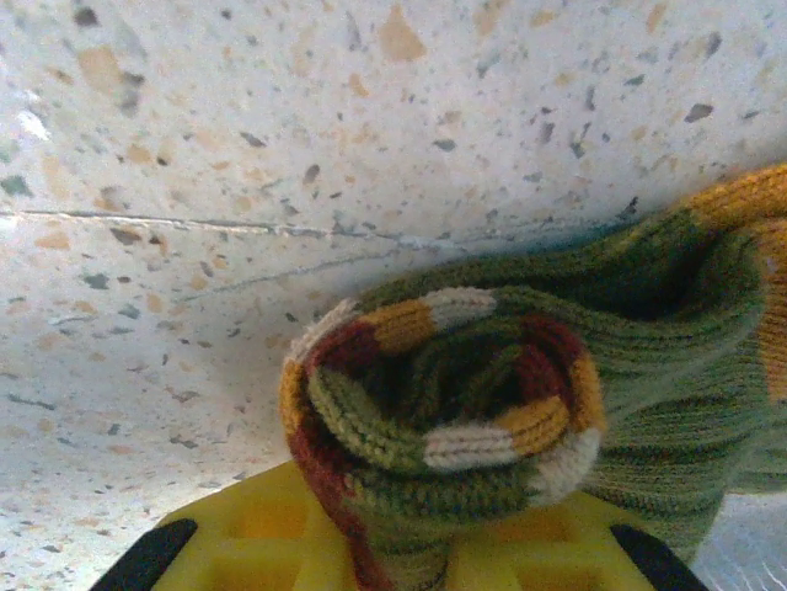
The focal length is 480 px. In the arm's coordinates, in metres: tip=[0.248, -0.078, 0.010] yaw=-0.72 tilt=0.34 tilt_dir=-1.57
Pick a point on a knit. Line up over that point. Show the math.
Knit: at (610, 368)
Spot straight below the gripper: (391, 436)
Error right in the image: about 0.030 m
Error up in the image: about 0.033 m
Image right, in the arm's axes = (cos(yaw), sin(yaw)) = (cos(-0.72), sin(-0.72)) = (0.752, -0.659)
Image up, in the arm's axes = (-sin(yaw), cos(yaw)) = (0.659, 0.752)
Move = error right * image right + error up * image up = 0.030 * (0.752, -0.659) + 0.033 * (0.659, 0.752) = (0.044, 0.005) m
Target = tip + move = (0.248, -0.078) + (0.044, 0.005) = (0.292, -0.073) m
Distance to move = sqrt(0.044^2 + 0.005^2) = 0.044 m
Lined up before moving (within 0.02 m)? 0.044 >= 0.02, so no
